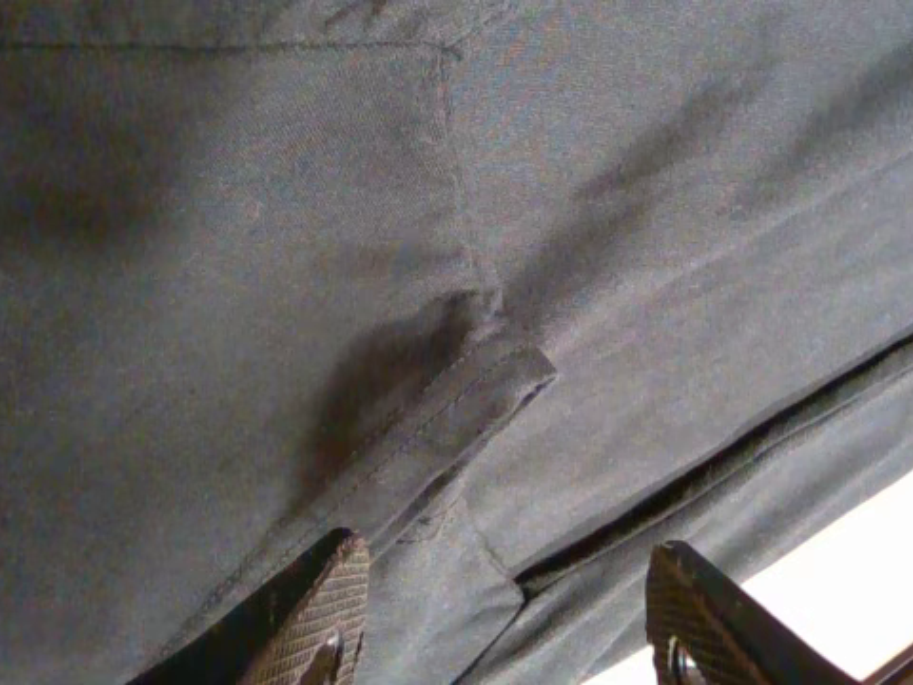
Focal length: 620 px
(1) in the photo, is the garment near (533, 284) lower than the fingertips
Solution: No.
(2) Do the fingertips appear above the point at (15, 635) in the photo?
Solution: Yes.
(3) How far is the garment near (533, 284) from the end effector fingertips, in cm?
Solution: 8.4 cm.
